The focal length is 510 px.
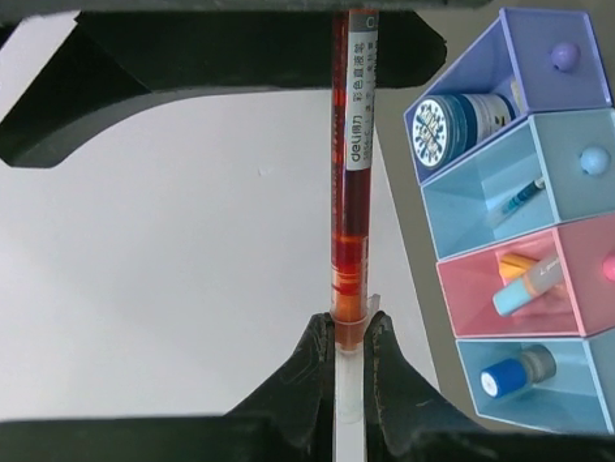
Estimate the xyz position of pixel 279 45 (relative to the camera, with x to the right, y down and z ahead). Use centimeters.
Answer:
(-0.7, -4.7, 13.2)

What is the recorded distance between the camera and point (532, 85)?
1.091ft

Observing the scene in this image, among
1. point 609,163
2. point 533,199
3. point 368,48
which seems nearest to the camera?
point 368,48

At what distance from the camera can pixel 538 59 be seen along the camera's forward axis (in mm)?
339

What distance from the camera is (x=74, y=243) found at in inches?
23.05

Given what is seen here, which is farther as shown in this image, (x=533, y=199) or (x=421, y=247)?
(x=421, y=247)

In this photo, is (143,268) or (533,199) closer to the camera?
(533,199)

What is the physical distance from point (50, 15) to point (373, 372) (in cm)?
7.9

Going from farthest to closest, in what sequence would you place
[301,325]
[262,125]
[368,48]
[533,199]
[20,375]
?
[262,125] → [301,325] → [20,375] → [533,199] → [368,48]

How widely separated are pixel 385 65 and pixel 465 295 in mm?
386

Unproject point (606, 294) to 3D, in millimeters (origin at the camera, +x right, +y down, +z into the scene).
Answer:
(199, 42, 321)

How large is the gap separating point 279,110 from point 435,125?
293mm

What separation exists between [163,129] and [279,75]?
538 millimetres

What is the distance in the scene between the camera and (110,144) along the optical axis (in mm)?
618

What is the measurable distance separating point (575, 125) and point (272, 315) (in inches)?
15.96

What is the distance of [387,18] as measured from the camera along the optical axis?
0.424 ft

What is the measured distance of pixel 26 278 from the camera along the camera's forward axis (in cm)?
56.5

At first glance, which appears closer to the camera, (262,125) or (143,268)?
(143,268)

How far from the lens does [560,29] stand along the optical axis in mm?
350

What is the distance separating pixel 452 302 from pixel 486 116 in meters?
0.171

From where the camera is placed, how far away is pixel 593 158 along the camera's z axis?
0.324 meters

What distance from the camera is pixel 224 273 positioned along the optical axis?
0.621m

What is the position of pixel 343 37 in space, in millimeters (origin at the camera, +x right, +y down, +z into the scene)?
(8, -40, 107)
